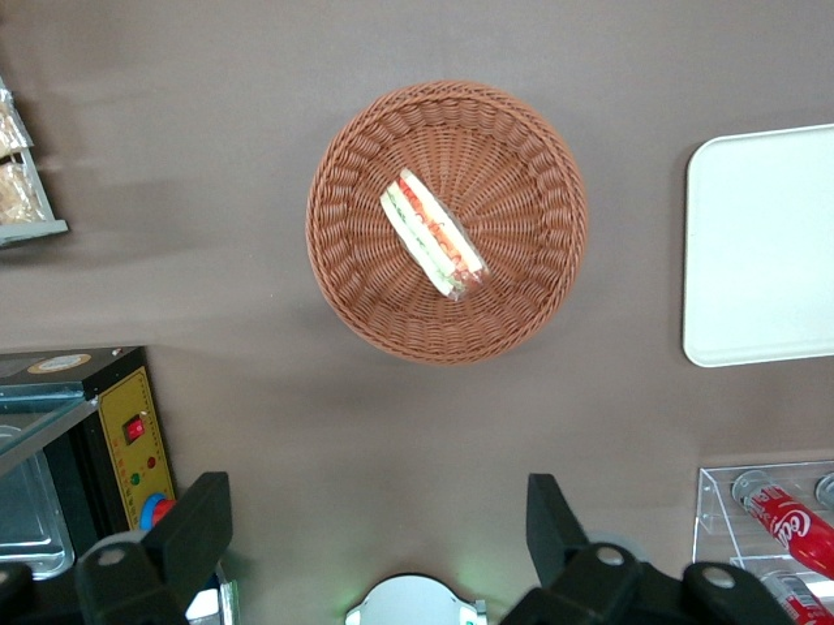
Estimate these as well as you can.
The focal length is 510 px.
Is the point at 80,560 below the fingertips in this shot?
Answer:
Yes.
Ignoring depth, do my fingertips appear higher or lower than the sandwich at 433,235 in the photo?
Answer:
In the photo, the fingertips appear lower than the sandwich at 433,235.
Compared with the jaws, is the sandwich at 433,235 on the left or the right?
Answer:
The answer is right.
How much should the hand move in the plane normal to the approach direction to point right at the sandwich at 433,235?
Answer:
Shift 0.027m to the right and 0.078m up.
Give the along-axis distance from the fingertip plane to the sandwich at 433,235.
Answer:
Approx. 0.348m.
